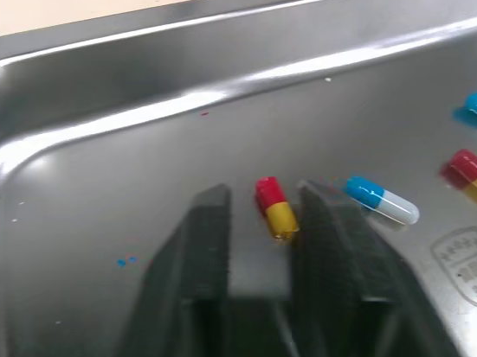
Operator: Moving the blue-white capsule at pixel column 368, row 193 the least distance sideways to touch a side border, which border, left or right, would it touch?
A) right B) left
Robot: A
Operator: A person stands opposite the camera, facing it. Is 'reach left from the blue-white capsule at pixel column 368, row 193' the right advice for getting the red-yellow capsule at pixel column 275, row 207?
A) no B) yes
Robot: A
